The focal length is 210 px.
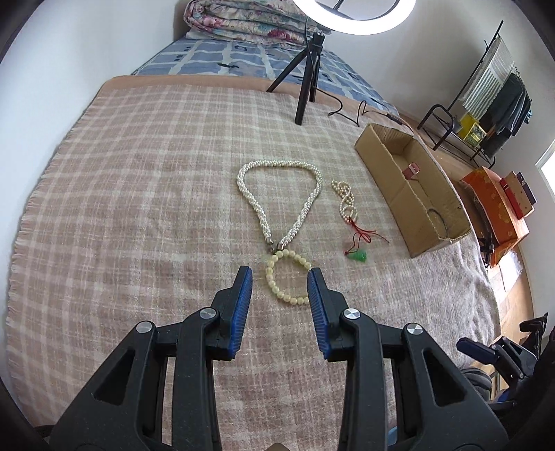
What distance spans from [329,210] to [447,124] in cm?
209.2

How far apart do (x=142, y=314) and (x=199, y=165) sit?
0.203 metres

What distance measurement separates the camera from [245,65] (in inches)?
21.95

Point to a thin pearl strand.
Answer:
[344, 201]

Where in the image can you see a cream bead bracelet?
(287,277)

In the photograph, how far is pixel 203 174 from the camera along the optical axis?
0.267 meters

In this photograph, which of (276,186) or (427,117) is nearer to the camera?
(276,186)

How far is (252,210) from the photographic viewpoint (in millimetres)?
259

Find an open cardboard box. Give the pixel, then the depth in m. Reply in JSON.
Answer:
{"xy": [388, 163], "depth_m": 0.315}

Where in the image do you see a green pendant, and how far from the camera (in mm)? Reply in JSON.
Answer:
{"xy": [357, 257], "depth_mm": 261}

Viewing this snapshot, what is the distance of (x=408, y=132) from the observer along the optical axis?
1.932 feet

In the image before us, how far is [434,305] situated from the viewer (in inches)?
9.88

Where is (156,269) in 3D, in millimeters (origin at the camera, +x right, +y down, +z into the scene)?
(-124, 52, 190)

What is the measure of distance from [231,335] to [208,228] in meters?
0.176

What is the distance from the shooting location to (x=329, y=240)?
0.864 ft

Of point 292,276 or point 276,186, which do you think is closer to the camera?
point 292,276

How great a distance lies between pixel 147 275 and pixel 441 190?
1.735 feet

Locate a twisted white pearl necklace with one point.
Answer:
(277, 194)

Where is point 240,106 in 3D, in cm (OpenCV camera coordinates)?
(-7.6, -22.5, 38.2)

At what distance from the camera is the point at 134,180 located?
0.233m

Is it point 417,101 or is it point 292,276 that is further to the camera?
point 417,101

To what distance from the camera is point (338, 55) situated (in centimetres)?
127.4
